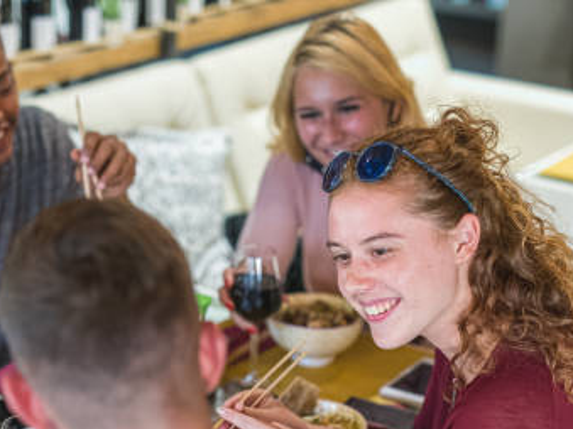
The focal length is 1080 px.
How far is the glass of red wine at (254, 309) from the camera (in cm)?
206.4
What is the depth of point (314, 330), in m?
2.195
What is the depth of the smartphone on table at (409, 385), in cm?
205.1
